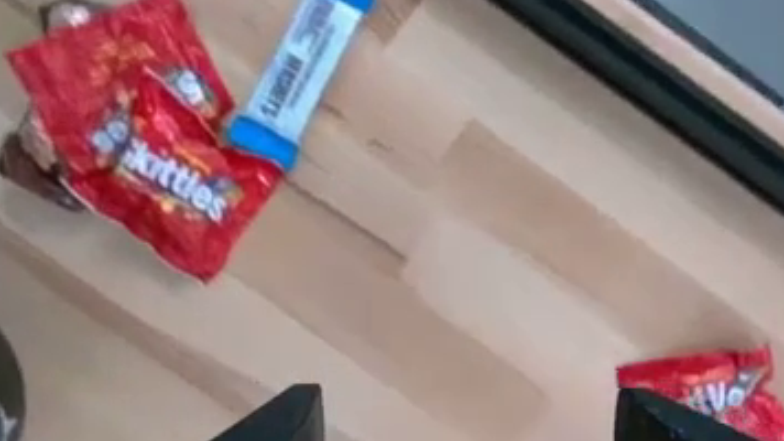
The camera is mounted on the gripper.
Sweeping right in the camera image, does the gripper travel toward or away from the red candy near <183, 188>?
away from
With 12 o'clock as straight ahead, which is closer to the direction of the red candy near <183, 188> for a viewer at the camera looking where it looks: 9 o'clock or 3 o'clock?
9 o'clock
